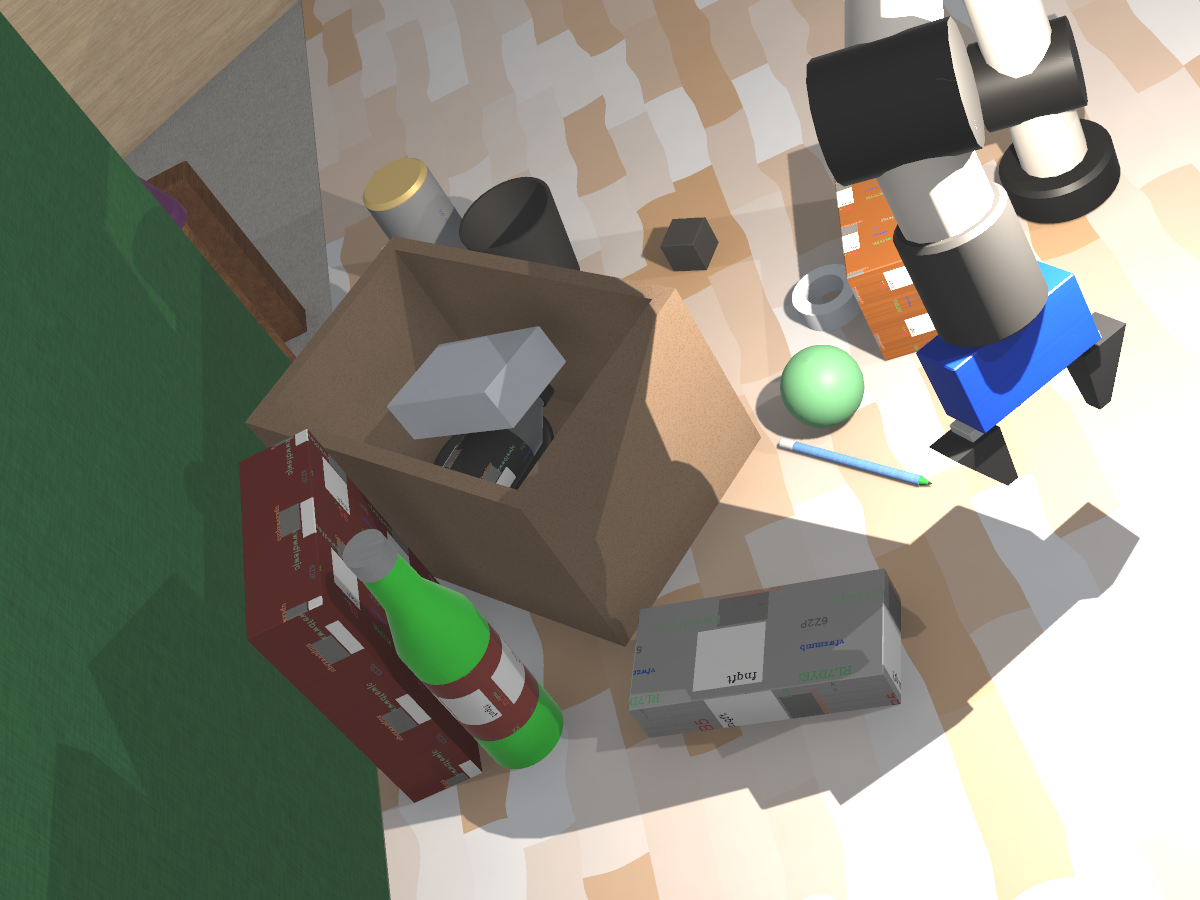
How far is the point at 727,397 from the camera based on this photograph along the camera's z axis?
1294 mm

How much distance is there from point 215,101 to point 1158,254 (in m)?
2.77

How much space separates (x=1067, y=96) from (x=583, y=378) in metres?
0.43

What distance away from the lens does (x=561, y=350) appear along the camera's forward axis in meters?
1.38

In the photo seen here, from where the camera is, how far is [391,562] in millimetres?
1098

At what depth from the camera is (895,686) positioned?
1.13 metres

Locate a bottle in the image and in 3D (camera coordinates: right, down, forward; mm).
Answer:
(459, 656), at (-92, 136, 1143)

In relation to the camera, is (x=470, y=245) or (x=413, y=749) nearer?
(x=413, y=749)

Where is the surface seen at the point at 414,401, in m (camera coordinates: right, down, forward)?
(-0.144, -0.038, 1.352)

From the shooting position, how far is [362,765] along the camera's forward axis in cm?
217.0

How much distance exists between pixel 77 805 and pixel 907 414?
0.80m

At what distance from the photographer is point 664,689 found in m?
1.17

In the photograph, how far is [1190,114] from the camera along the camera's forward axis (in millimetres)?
1358

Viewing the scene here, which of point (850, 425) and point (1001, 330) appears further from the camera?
point (850, 425)

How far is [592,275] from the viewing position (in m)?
1.27

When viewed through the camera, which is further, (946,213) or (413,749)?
(413,749)

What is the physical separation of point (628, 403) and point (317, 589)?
0.26 m

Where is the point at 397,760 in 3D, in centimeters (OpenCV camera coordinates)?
(-14.2, 21.8, 121.8)
